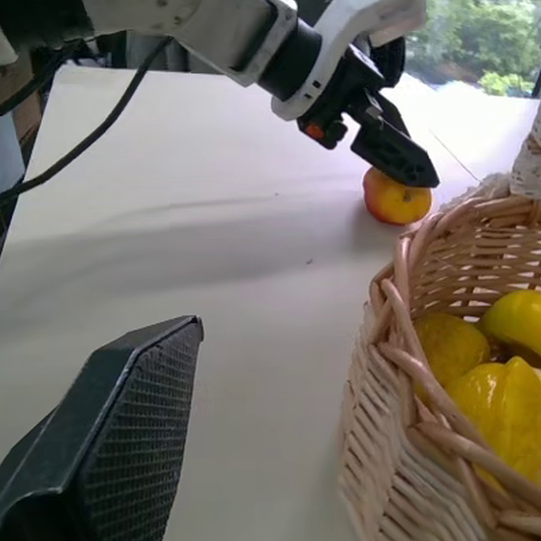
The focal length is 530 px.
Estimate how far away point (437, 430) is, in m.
0.137
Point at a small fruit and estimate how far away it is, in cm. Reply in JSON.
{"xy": [396, 202], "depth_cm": 38.2}
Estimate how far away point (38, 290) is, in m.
0.295
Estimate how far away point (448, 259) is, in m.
0.242
